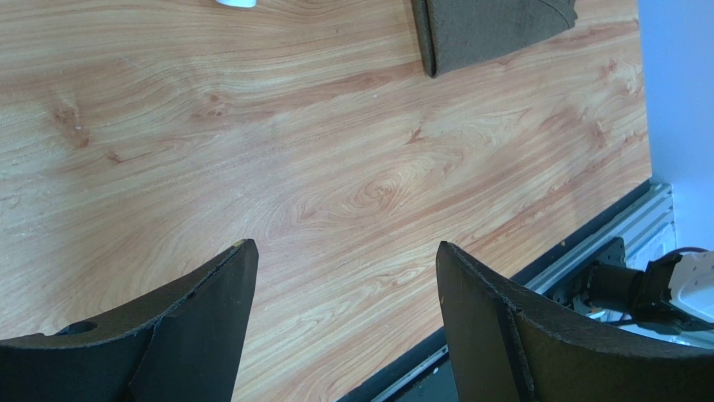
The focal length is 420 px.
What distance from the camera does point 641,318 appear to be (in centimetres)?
52.7

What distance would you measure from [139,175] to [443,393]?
0.375 metres

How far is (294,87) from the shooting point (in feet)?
1.090

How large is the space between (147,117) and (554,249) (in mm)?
519

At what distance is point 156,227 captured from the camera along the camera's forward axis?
0.922 ft

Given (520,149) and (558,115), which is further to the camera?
(558,115)

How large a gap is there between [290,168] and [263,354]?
0.151 metres

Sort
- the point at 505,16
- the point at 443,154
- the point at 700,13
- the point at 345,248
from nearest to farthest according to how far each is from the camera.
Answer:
the point at 345,248
the point at 443,154
the point at 505,16
the point at 700,13

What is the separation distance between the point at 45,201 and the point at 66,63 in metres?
0.084

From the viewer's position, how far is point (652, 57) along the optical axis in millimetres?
687

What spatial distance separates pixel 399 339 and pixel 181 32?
32.9 cm

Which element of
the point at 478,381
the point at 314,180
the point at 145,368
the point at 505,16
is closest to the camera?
the point at 145,368

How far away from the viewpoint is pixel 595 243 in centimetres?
61.8

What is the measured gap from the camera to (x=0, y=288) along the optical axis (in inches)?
9.26

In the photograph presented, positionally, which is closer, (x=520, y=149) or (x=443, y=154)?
(x=443, y=154)

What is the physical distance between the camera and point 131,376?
0.206 feet

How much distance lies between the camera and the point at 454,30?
42.8cm

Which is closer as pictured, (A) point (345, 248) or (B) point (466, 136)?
(A) point (345, 248)

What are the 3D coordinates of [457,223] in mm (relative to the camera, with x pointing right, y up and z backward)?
(107, -24, -450)

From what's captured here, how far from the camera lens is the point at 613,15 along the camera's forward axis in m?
0.611

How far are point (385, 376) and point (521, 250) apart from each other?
0.235 meters

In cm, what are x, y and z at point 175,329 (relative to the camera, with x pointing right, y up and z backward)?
(-3.5, -2.5, -7.9)

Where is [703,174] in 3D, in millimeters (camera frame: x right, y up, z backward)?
(590, 46, -715)
